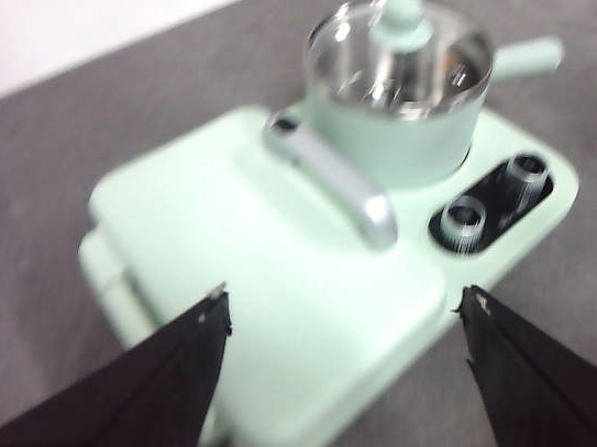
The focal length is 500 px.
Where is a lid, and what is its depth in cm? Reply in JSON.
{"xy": [400, 56], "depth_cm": 40.2}
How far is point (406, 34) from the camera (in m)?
0.391
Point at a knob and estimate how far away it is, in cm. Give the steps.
Position in the image: (462, 222)
Opposite edges: (455, 250), (469, 196)
Size in pixels = √((469 - 455)² + (250 - 196)²) = 56 px
Physical size ≈ 4.5 cm
Depth = focal length × physical size / size in pixels = 500 × 4.5 / 56 = 40.2 cm
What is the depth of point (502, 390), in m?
0.096
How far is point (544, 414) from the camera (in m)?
0.080
